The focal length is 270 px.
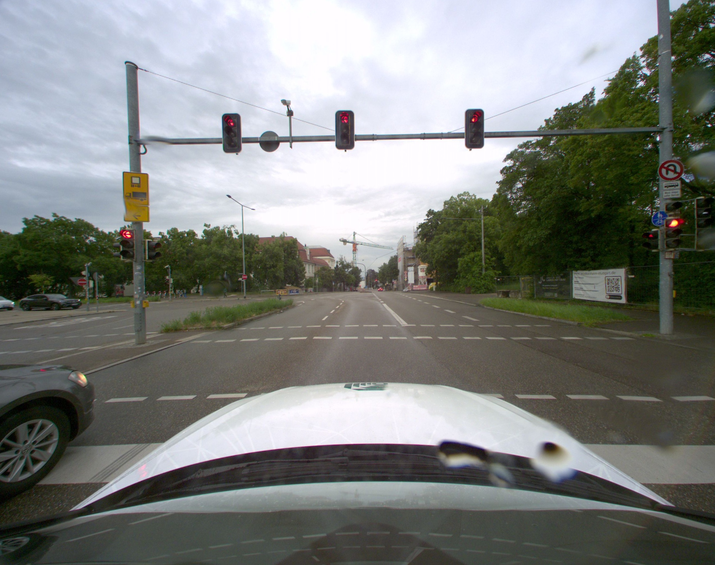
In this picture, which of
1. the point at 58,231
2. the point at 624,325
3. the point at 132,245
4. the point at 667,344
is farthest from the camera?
the point at 132,245

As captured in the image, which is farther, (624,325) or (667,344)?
(624,325)

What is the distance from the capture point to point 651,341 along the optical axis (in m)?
6.93

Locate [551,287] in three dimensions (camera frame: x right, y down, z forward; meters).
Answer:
(13.19, 0.43, 18.74)

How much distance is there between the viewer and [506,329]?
8.79 m

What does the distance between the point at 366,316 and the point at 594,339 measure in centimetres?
804

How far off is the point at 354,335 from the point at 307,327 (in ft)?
8.06

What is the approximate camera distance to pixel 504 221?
66.9ft

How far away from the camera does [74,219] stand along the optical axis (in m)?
45.4

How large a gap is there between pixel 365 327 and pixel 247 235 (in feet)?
179

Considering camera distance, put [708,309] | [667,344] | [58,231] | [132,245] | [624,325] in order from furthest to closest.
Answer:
1. [132,245]
2. [58,231]
3. [708,309]
4. [624,325]
5. [667,344]

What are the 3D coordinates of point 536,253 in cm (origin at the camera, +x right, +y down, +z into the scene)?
(1371, -216, 2111)

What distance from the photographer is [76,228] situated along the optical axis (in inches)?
1670

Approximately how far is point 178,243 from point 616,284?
59.8 meters

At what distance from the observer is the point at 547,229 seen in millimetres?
17388

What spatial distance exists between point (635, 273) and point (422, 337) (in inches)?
662

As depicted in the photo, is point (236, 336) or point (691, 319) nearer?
point (236, 336)

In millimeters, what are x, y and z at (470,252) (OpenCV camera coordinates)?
(14640, -3808, 36324)

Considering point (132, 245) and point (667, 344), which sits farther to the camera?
point (132, 245)

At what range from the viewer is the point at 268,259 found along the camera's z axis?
1973 inches

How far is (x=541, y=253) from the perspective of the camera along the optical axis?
17139 millimetres

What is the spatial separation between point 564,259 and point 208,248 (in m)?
53.6

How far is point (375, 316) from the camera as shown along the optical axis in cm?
1233
